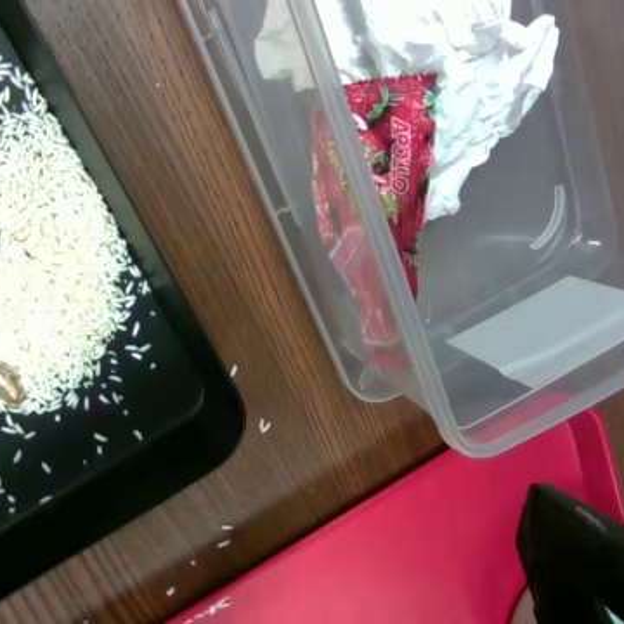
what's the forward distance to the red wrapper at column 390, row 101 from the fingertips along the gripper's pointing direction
About 19.8 cm
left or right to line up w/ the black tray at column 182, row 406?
Left
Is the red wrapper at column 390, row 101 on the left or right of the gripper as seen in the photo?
Right
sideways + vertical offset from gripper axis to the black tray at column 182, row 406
Left by 3.4 cm and down by 9.3 cm
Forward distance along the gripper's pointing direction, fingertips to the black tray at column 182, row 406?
About 16.2 cm
